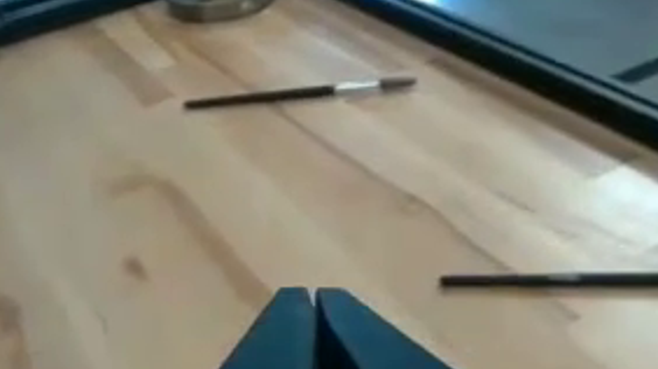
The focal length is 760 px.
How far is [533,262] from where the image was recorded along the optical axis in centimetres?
36.4

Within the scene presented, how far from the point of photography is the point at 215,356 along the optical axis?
0.326 meters

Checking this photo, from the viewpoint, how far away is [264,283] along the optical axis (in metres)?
0.364

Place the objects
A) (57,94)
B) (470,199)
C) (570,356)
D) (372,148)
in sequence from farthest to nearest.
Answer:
(57,94), (372,148), (470,199), (570,356)

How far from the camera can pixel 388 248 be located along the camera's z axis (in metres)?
0.380

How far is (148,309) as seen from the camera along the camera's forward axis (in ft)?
1.165

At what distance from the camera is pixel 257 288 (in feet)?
1.185

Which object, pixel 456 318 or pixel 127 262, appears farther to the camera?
pixel 127 262

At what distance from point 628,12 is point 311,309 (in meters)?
2.804

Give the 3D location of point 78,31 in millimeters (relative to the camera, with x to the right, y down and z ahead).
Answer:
(-226, -137, 667)

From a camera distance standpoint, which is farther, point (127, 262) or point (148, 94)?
point (148, 94)

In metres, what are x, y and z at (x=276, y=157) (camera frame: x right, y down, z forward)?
(-0.033, -0.016, 0.461)

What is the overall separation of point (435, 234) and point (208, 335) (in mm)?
125

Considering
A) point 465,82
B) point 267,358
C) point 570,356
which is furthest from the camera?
point 465,82

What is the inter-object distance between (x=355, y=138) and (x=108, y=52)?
0.260 metres

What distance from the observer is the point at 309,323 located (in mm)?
91

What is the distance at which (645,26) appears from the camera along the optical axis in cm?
253.7

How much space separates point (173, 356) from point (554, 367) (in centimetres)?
15.8

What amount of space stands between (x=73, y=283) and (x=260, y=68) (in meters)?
0.247

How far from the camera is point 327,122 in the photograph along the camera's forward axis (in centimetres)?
49.2

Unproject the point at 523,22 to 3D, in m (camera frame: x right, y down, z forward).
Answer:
(0.653, -0.550, 2.667)

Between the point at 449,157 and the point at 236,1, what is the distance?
287 mm
